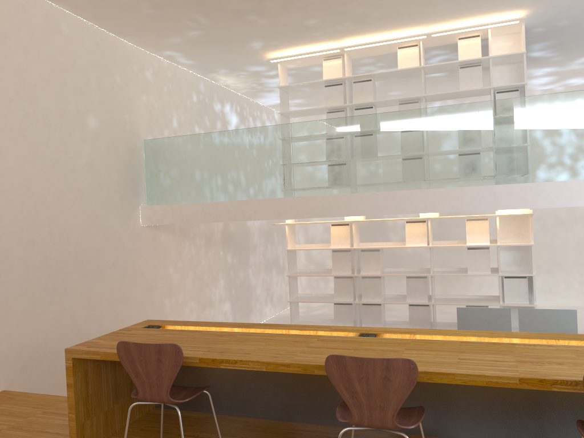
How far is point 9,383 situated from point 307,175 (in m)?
3.21

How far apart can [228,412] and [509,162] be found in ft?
10.4

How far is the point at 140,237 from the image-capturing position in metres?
5.74

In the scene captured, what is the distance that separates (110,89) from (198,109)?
5.96 ft

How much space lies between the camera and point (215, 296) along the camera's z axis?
24.0 ft

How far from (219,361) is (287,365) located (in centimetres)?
36

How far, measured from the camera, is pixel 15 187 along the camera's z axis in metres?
4.21

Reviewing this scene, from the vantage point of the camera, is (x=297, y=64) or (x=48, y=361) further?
(x=297, y=64)

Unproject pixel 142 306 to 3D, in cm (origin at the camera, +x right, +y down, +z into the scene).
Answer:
(-169, 99, 574)

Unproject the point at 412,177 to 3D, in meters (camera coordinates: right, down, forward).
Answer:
(1.14, -0.40, 4.82)

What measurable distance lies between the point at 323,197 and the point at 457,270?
2.14 metres

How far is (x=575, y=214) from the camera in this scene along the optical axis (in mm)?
8980

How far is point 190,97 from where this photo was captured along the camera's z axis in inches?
271

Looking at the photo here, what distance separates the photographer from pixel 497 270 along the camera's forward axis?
590 centimetres

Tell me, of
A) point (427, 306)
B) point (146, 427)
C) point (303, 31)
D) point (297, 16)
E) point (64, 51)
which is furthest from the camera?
point (427, 306)

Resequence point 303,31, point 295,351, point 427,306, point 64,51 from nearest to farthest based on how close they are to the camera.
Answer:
1. point 295,351
2. point 64,51
3. point 303,31
4. point 427,306

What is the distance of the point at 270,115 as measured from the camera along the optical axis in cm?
955

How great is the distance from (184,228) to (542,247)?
650 cm

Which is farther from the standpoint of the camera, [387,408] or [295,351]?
[295,351]

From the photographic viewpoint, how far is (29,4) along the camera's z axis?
4.43m

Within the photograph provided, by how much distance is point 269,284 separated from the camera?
919 centimetres

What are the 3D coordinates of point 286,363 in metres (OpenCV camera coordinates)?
(-0.03, 0.67, 2.37)

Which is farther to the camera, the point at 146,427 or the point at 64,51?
the point at 64,51
